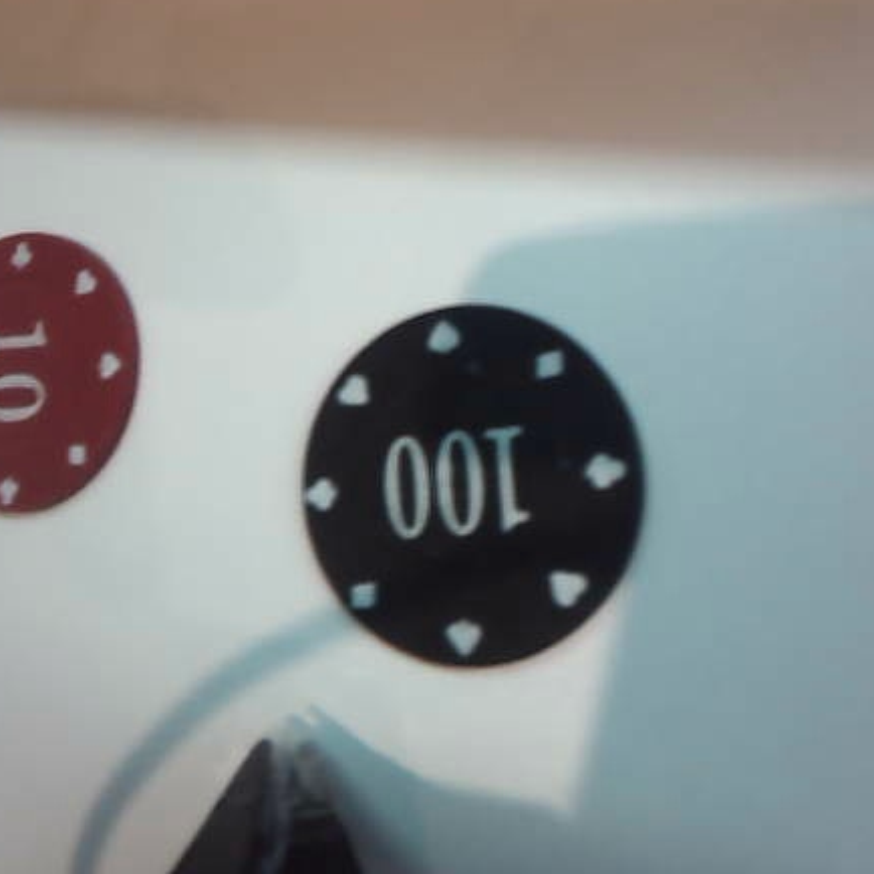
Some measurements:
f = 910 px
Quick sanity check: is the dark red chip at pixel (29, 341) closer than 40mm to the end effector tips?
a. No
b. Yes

a

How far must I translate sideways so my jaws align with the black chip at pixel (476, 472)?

Right 2.0cm

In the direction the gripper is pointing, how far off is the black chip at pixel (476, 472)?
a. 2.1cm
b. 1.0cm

a

